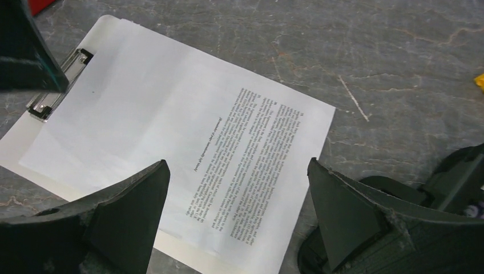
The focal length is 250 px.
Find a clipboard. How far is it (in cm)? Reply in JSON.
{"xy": [17, 140], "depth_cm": 27.2}
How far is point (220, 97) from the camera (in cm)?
29.8
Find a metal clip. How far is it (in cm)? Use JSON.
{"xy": [45, 101], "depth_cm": 28.6}
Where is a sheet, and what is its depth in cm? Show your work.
Location: (162, 103)
Endpoints: (65, 98), (303, 200)
Apparent span = √((303 − 65)² + (200 − 98)²) = 259 px
Actual span ≈ 29.9 cm
Distance = focal length × actual span / apparent span = 250 × 29.9 / 259 = 28.9 cm
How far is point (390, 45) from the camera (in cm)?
33.4
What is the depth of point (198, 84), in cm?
30.2
